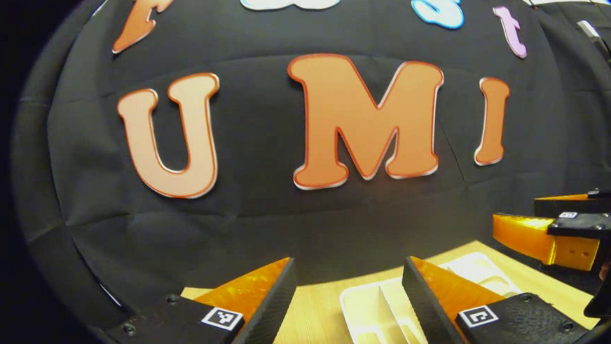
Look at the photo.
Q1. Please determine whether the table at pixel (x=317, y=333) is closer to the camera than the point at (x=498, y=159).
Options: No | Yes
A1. Yes

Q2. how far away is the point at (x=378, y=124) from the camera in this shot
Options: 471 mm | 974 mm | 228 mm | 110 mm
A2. 471 mm

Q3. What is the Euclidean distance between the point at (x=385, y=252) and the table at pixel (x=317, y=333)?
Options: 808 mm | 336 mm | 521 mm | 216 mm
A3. 336 mm

